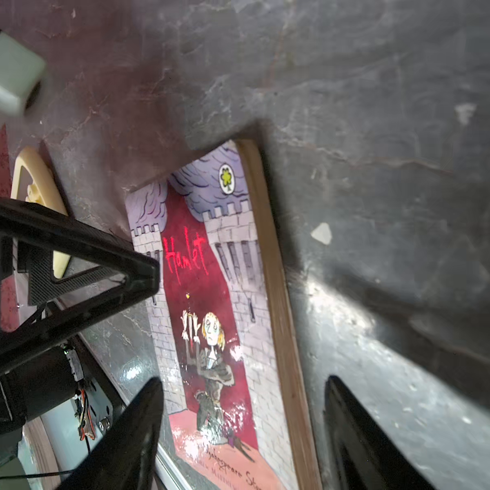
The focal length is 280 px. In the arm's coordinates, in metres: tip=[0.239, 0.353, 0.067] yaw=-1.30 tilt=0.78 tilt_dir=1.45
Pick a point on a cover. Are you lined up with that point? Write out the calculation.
Cover: at (191, 213)
Spot straight below the gripper: (308, 334)
Gap right in the image ≈ -0.069 m
Gap up in the image ≈ 0.050 m
Image right, in the arm's axes = (cos(yaw), sin(yaw)) = (cos(-1.30), sin(-1.30)) = (0.267, -0.964)
Image up, in the arm's axes = (-sin(yaw), cos(yaw)) = (0.964, 0.267)
Move = gap right × image right + gap up × image up = -0.069 × (0.267, -0.964) + 0.050 × (0.964, 0.267) = (0.030, 0.080) m
Goal = tip + move = (0.239, 0.353) + (0.030, 0.080) = (0.269, 0.433) m
Distance to move = √(0.030² + 0.080²) = 0.085 m
Lined up (within 0.02 m)? 0.085 ≥ 0.02, so no
